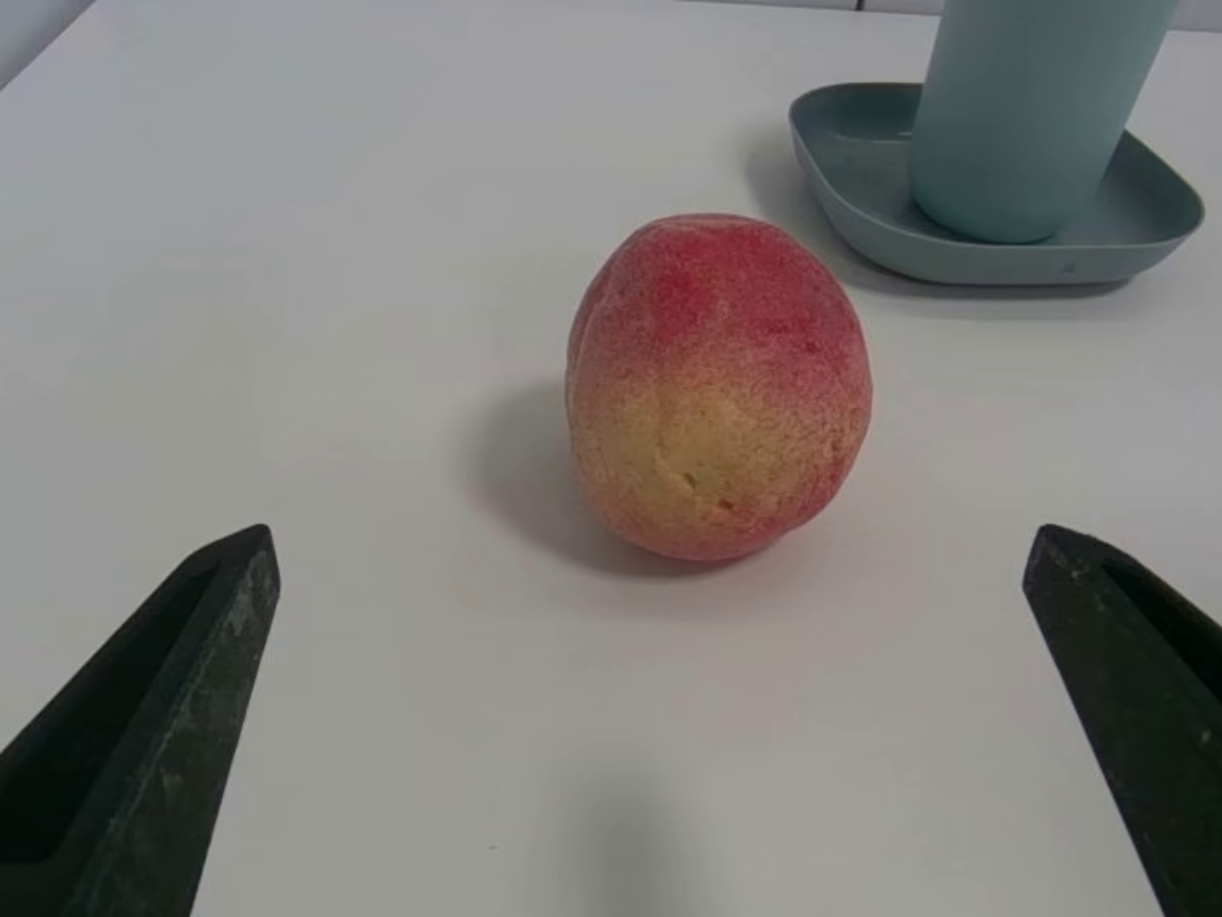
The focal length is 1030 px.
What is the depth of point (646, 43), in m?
0.506
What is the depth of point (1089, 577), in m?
0.111
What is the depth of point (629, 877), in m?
0.190
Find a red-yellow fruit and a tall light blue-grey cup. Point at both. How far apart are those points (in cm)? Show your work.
Red-yellow fruit: pixel (719, 371), depth ~ 20.8 cm
Tall light blue-grey cup: pixel (1038, 66), depth ~ 31.2 cm
Gap across the image ~ 16.2 cm
Depth gap = 31.2 - 20.8 = 10.4 cm
Distance = sqrt(gap across the image**2 + depth gap**2) = sqrt(16.2**2 + 10.4**2) = 19.3 cm
